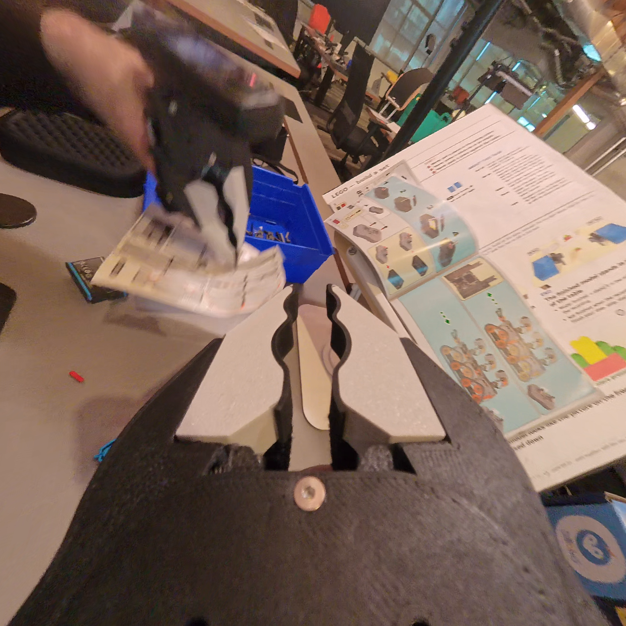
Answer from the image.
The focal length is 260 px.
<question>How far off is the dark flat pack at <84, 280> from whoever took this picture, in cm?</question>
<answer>I'd estimate 32.3 cm.</answer>
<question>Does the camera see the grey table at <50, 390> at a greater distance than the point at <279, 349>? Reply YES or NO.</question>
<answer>YES</answer>
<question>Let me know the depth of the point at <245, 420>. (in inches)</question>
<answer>About 2.6 in from the camera.</answer>
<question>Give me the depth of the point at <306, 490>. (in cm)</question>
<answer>The camera is 5.2 cm from the point at <306, 490>.</answer>
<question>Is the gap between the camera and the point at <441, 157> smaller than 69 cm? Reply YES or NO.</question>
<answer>YES</answer>
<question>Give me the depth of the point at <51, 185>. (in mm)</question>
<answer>Estimated at 402 mm.</answer>
